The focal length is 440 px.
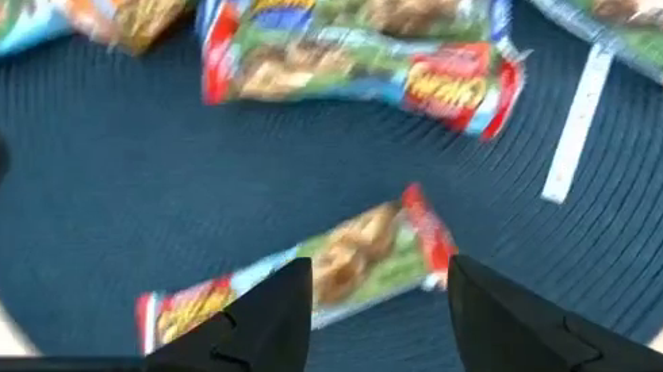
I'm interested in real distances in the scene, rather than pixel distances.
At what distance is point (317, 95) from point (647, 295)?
16.2 cm

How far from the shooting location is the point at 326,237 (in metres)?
0.185

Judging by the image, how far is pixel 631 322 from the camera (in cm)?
17.2

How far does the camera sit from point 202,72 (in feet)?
0.727

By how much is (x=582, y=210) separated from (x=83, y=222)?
8.93 inches

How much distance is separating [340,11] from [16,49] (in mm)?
165

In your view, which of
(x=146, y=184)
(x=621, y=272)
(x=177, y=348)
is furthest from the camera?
(x=146, y=184)

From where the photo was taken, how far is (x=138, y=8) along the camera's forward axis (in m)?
0.216

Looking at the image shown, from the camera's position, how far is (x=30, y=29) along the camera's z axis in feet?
0.725

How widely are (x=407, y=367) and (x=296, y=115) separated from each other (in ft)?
0.403

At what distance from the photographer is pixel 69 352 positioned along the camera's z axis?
0.192 metres

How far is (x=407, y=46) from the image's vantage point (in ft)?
0.634

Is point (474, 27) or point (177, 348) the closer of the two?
point (177, 348)

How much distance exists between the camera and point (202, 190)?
206 mm

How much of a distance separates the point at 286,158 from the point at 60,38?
14.1 centimetres

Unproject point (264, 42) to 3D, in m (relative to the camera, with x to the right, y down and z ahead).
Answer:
(-0.030, -0.065, 0.201)

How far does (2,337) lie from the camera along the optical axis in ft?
0.649

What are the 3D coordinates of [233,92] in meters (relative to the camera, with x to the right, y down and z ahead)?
(-0.043, -0.041, 0.196)

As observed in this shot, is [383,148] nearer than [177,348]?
No

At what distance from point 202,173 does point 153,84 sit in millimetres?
55

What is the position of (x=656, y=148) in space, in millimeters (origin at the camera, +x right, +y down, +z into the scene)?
(144, -17, 190)

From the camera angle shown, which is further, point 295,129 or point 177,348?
point 295,129

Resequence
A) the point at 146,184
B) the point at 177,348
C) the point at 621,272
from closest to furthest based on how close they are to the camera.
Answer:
the point at 177,348 < the point at 621,272 < the point at 146,184
